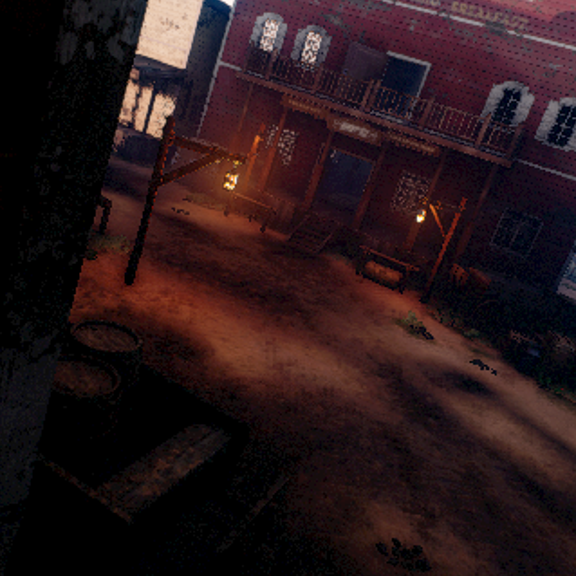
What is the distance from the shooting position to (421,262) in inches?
777

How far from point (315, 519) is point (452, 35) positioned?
19.2m

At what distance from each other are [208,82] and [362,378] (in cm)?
2062

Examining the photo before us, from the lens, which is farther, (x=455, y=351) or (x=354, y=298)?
(x=354, y=298)

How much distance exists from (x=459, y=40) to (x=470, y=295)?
10385mm

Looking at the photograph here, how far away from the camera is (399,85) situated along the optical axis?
28954 millimetres

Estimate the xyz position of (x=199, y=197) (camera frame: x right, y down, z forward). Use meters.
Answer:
(-3.25, -3.32, 21.06)

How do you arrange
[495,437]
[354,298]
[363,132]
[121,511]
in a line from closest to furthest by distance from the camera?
[121,511] < [495,437] < [354,298] < [363,132]

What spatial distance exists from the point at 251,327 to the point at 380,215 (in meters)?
12.7

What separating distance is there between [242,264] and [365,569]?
1003cm

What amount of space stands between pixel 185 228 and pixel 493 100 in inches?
475

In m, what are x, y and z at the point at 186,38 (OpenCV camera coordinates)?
(-4.45, -10.95, 24.99)

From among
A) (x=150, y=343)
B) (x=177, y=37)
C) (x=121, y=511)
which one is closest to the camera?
(x=121, y=511)

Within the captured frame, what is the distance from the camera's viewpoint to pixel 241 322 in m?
11.6

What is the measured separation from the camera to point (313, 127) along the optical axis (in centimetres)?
2344

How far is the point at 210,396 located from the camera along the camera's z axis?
854 cm

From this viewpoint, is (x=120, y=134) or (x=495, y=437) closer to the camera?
(x=495, y=437)

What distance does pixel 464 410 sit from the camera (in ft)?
36.6

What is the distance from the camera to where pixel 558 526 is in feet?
27.5

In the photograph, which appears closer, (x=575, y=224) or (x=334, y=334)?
(x=334, y=334)

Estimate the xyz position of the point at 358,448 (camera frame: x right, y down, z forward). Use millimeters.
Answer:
(1027, 2345, 8553)

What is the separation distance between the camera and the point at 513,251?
21.1 m

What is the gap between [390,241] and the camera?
20439 millimetres
